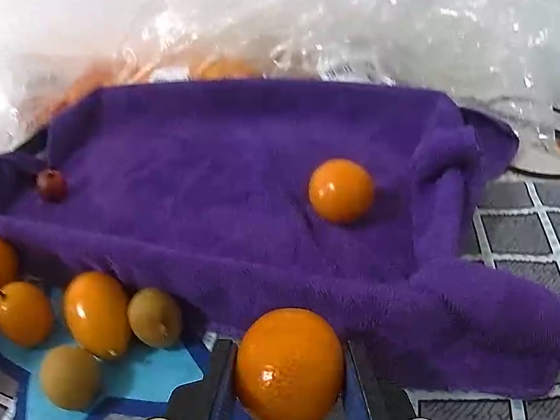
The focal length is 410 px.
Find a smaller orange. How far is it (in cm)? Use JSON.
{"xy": [341, 189], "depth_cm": 20.1}
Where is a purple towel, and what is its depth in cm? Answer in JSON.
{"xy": [188, 180], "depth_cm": 26.1}
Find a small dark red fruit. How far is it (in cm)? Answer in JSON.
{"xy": [50, 180], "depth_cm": 25.2}
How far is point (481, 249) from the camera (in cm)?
19.5
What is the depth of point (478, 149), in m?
0.178
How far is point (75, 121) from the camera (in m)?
0.326
